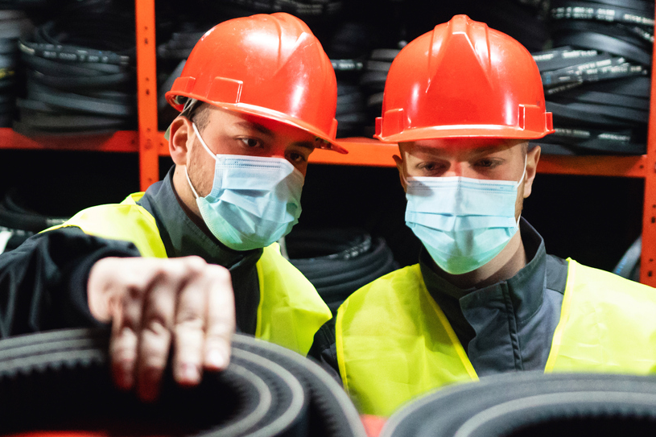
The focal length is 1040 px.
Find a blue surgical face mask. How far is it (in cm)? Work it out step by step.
Location: (249, 199)
Opposite edges: (183, 166), (293, 223)
Apparent size = √((293 - 183)² + (223 - 166)²) = 124 px
Real size ≈ 16.3 cm
Depth = focal length × real size / apparent size = 1040 × 16.3 / 124 = 136.7 cm
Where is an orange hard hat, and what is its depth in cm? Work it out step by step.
Location: (464, 88)
Opposite edges: (383, 89), (540, 86)
Apparent size = √((540 - 383)² + (89 - 86)²) = 157 px
Real size ≈ 21.1 cm
Depth = focal length × real size / apparent size = 1040 × 21.1 / 157 = 139.8 cm
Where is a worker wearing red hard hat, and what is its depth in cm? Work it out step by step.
Location: (487, 245)
Opposite edges: (415, 40), (532, 368)
Apparent size = √((532 - 415)² + (368 - 40)²) = 348 px
Real size ≈ 46.8 cm
Depth = focal length × real size / apparent size = 1040 × 46.8 / 348 = 139.9 cm
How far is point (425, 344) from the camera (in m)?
1.424
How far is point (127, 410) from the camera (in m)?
0.646
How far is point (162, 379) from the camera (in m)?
0.641
